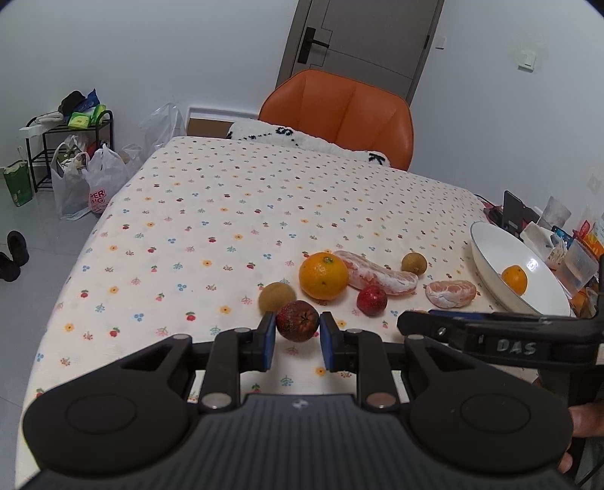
The camera sees the dark red fruit at <296, 320> at a depth of 146 millimeters.
Of the spot at <145, 44> and the spot at <335, 331>, the camera is farther from the spot at <145, 44>.
From where the picture was taken, the spot at <487, 236> is about 364 millimeters away.
The scene depth at the spot at <191, 28> is 1102 millimeters.
Relative to the camera, the spot at <336, 24> sits at a depth of 1217 millimeters.
